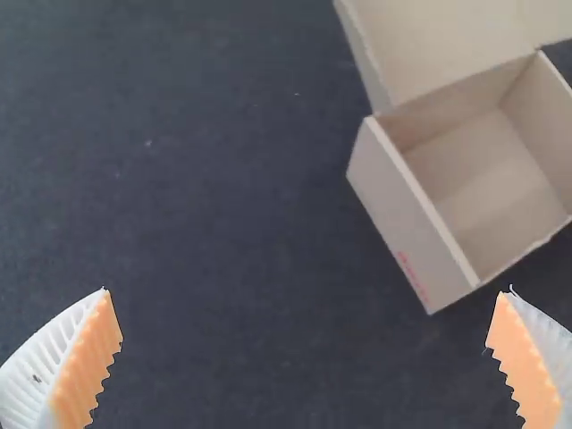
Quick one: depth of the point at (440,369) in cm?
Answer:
Roughly 33.8 centimeters.
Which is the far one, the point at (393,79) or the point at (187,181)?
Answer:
The point at (187,181).
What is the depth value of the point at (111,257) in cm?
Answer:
Roughly 34.7 centimeters.
